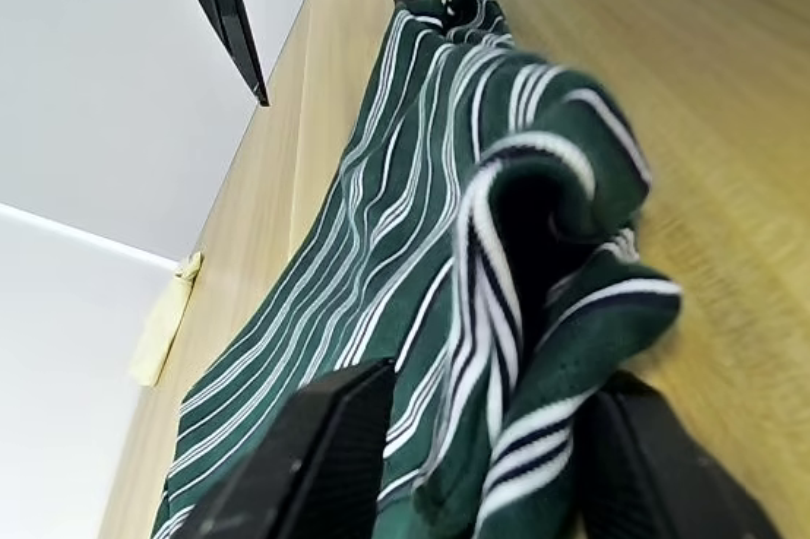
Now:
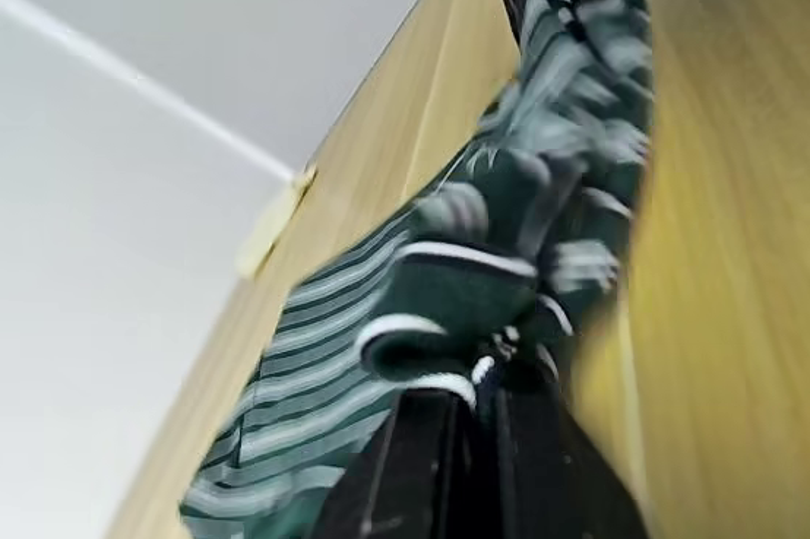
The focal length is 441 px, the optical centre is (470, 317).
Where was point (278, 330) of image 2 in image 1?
[180, 441]
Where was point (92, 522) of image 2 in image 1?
out of view
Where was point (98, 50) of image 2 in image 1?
out of view
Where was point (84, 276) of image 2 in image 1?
out of view
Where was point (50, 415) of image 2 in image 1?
out of view
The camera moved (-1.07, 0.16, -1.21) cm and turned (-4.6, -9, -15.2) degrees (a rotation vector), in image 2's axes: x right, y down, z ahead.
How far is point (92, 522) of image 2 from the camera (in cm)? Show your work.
Match in image 1: out of view, so can't triangulate
Estimated depth ≈ 57.4 cm
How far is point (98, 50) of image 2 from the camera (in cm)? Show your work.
Match in image 1: out of view, so can't triangulate
Estimated depth ≈ 77.1 cm
